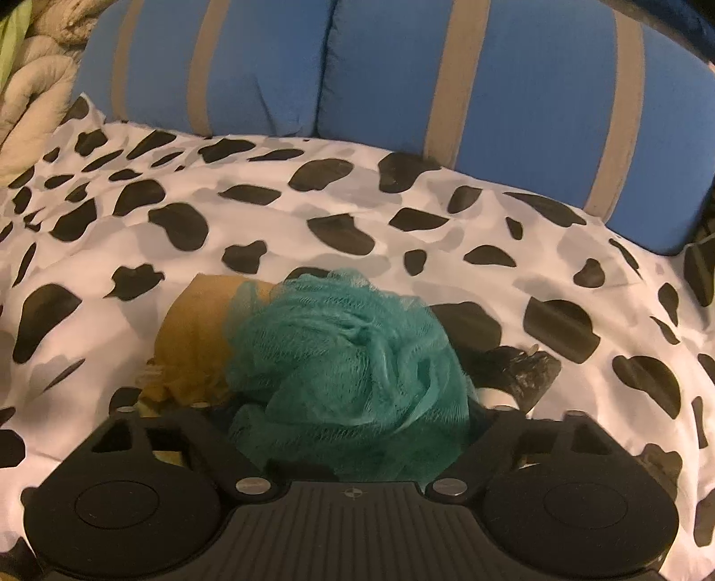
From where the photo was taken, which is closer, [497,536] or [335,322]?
[497,536]

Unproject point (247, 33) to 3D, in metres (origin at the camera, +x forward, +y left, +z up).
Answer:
(0.352, 0.155, 0.410)

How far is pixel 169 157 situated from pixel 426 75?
40.3cm

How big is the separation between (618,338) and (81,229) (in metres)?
0.57

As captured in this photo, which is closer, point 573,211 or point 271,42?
point 573,211

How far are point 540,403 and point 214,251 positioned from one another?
29.0 centimetres

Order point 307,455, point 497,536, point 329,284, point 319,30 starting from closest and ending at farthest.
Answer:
point 497,536, point 307,455, point 329,284, point 319,30

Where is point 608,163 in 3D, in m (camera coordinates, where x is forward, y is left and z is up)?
(0.290, -0.312, 0.179)

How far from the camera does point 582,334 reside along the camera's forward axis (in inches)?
8.78

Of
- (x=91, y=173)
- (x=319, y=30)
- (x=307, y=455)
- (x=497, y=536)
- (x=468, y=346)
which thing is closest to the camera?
(x=497, y=536)

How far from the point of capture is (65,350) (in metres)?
0.20

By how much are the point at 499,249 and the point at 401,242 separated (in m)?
0.10

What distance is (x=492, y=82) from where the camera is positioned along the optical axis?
0.30 m

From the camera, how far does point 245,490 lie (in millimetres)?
55

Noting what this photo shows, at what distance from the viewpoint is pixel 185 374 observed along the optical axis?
6.40 inches

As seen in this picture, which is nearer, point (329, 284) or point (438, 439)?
point (438, 439)

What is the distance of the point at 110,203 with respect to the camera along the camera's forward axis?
318mm

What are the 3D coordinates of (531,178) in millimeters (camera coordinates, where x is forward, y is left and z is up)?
(346, -220, 162)

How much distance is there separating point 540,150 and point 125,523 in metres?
0.45

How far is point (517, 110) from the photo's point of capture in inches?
12.11

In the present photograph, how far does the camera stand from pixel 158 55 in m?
0.37

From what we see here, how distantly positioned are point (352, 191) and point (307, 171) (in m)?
0.06

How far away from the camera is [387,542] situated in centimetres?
4.4
